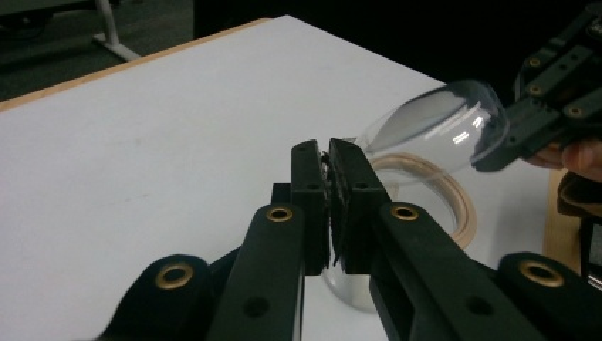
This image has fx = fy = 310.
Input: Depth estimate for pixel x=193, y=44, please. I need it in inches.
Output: 18.7 in
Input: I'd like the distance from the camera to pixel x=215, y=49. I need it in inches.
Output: 18.7 in
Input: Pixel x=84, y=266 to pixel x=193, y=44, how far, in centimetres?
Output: 36.9 cm
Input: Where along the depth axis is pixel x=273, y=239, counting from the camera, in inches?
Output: 2.6 in
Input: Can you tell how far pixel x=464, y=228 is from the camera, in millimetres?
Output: 184 mm
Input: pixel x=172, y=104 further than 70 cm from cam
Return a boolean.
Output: false
